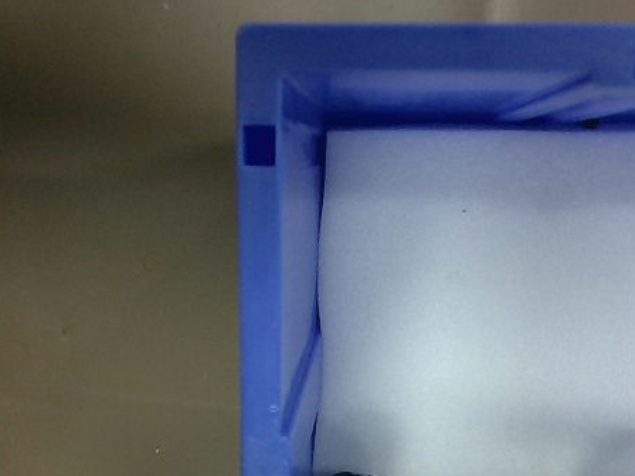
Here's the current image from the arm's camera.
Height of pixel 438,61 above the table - 13.6 cm
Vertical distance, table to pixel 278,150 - 13.6 cm
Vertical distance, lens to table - 30.6 cm
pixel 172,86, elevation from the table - 0.0 cm
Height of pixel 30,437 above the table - 0.0 cm
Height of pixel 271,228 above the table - 13.7 cm
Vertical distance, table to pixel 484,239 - 2.6 cm
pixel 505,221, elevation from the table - 2.6 cm
